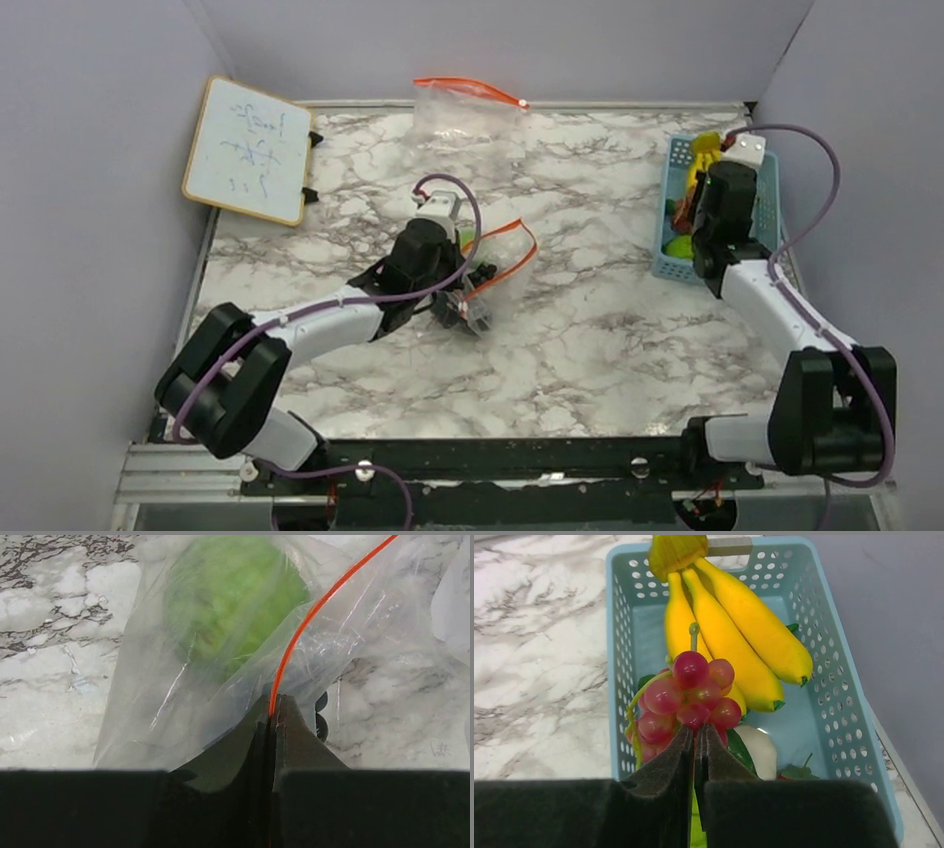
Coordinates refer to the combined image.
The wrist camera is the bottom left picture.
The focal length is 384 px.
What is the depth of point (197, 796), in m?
0.042
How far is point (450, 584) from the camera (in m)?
0.278
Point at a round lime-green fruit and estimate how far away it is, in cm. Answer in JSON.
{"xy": [233, 597], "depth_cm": 21.0}
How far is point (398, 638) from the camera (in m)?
0.261
